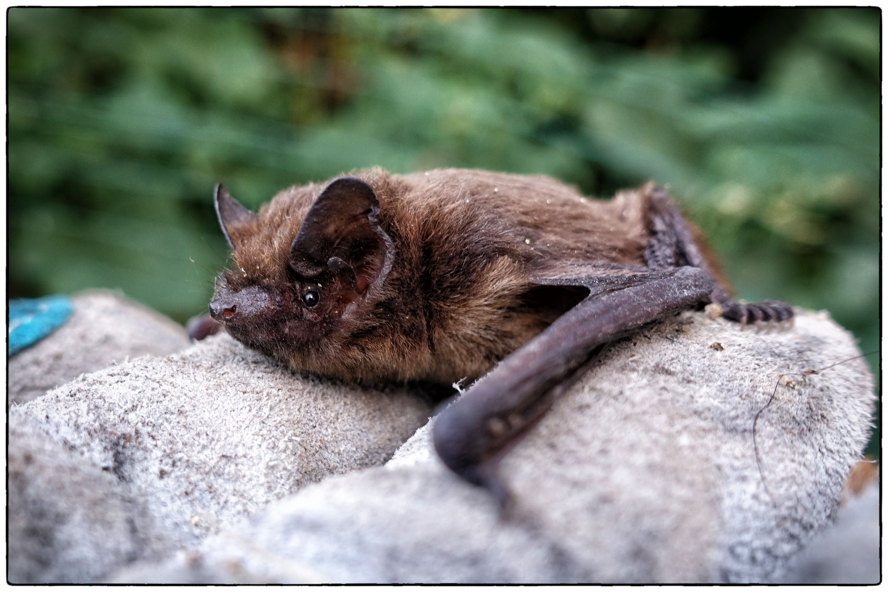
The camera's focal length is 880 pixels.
> Depth of the brown bat @ <461, 288> from the viewer in cm? Return JSON.
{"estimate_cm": 10.0}
> Could you tell me the width of the brown bat @ <461, 288> in cm? Return JSON.
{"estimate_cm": 3.4}
> How much length does the brown bat @ <461, 288> have in cm? Return JSON.
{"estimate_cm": 6.5}
